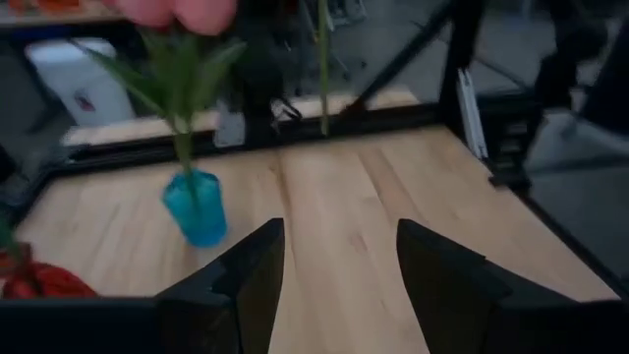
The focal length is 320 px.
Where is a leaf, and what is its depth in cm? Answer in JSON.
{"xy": [217, 64], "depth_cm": 26.1}
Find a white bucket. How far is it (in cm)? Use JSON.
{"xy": [90, 92], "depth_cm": 203.6}
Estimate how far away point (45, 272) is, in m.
0.296
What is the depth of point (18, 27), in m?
2.125
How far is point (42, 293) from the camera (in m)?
0.293
